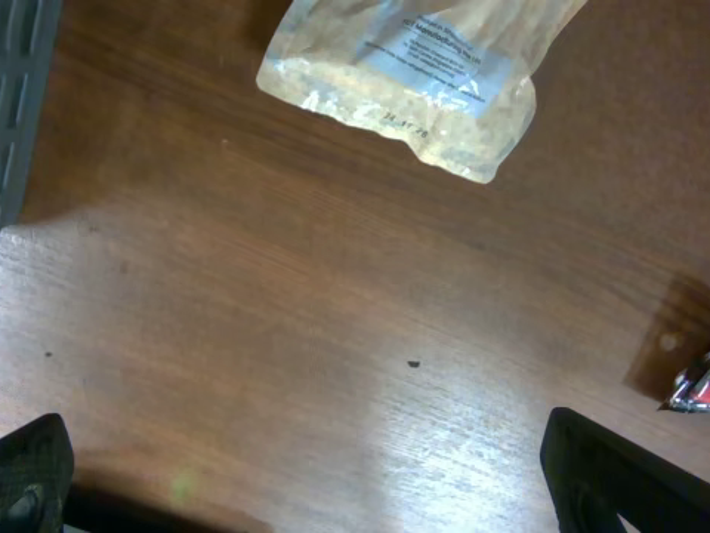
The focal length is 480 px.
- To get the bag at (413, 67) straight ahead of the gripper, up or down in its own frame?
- Up.
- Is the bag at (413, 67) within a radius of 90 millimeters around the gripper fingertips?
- No.
